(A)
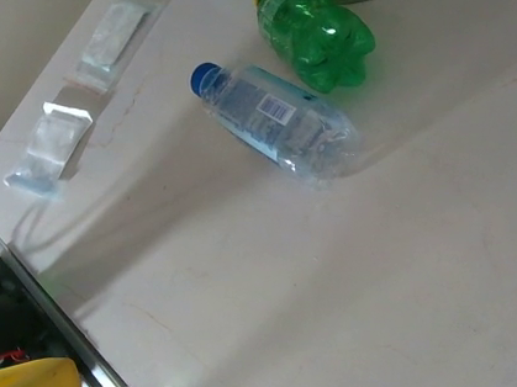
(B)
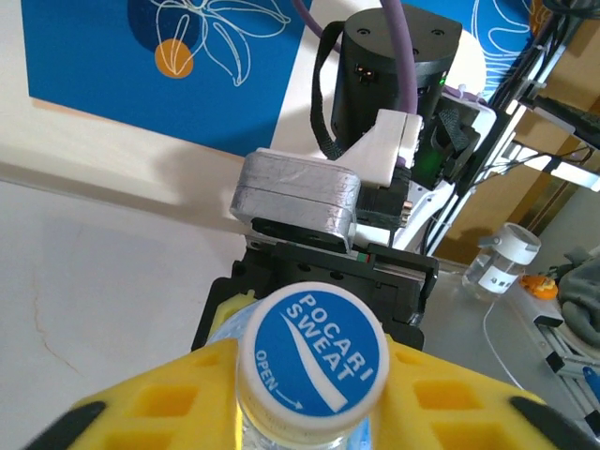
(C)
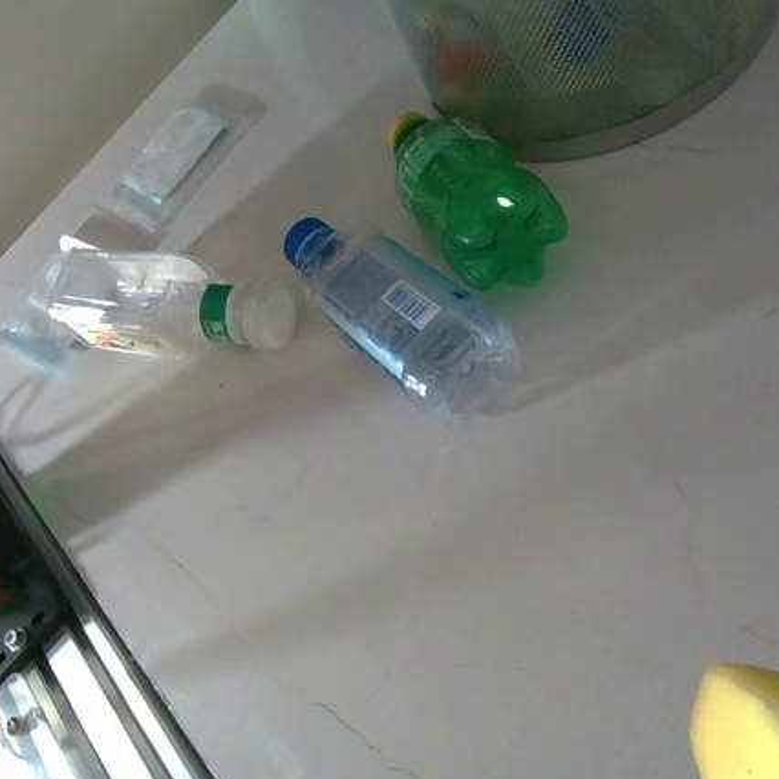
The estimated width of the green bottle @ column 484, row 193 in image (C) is 0.059 m.
